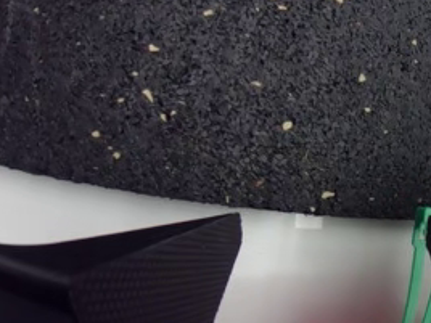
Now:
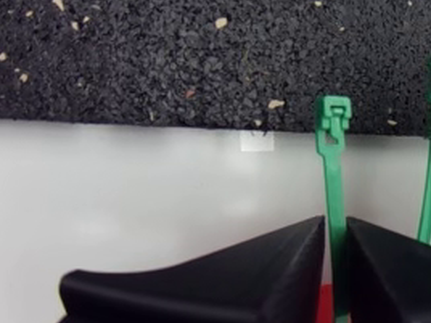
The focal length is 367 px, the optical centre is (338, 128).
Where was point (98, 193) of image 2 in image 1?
hidden
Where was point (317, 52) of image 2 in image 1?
[364, 152]
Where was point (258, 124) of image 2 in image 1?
[312, 210]
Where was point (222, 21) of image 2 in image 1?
[288, 124]
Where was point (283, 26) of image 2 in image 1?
[338, 130]
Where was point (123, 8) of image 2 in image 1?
[205, 107]
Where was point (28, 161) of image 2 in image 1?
[113, 220]
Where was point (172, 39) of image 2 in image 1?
[247, 137]
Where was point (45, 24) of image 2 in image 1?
[136, 112]
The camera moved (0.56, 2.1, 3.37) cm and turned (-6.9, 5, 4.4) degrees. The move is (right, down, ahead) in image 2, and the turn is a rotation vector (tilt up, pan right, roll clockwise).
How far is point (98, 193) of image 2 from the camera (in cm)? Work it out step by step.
Match in image 1: hidden, so can't triangulate
Depth by eye: about 11.4 cm
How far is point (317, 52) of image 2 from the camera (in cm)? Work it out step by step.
Match in image 1: (364, 152)
Lens distortion: small
Corrected for the turn = (364, 152) rotated by (6.9, -5, -4.4) degrees = (332, 107)
Parallax in y = 107 - 52 = 55 px
Pixels from centre = 107 - 128 = -21 px
Depth = (focal length * move down - pixels from centre * move ahead) / parallax = (367 * 2.1 - (-21) * 3.37) / 55 = (770.7 - (-70.77)) / 55 = 841.47 / 55 = 15.3 cm
